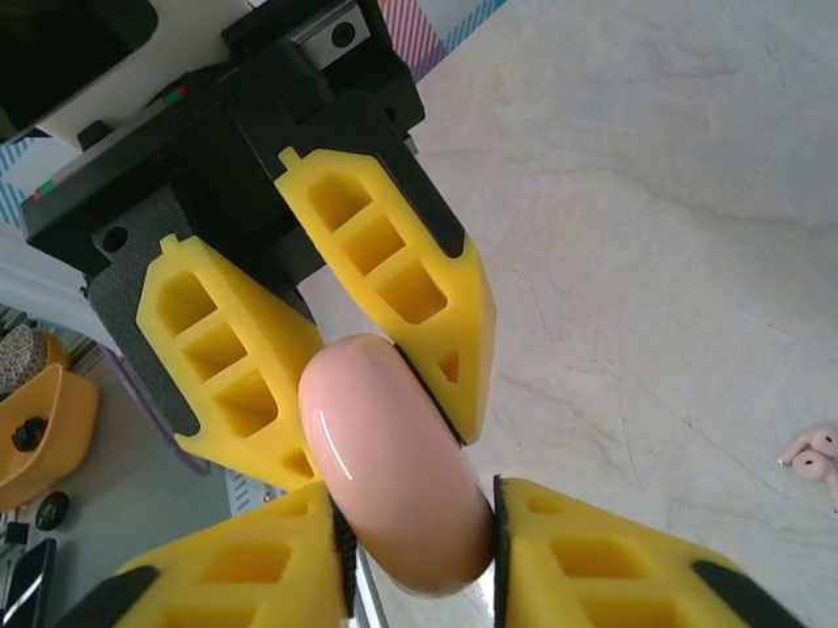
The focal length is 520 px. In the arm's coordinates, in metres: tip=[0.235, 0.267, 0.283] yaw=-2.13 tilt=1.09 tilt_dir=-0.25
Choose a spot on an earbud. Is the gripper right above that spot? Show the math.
Earbud: pixel (821, 437)
Where the gripper would land: (421, 509)
Error right in the picture ≈ 0.101 m
Error up in the picture ≈ 0.070 m
Picture right, in the arm's axes = (cos(yaw), sin(yaw)) = (cos(-2.13), sin(-2.13)) = (-0.531, -0.848)
Picture up, in the arm's axes = (-sin(yaw), cos(yaw)) = (0.848, -0.531)
Move = error right * picture right + error up * picture up = 0.101 * (-0.531, -0.848) + 0.070 * (0.848, -0.531) = (0.006, -0.123) m
New position = tip + move = (0.235, 0.267) + (0.006, -0.123) = (0.241, 0.144) m
Distance to move = sqrt(0.006^2 + (-0.123)^2) = 0.123 m
Lined up (within 0.02 m)? 0.123 >= 0.02, so no
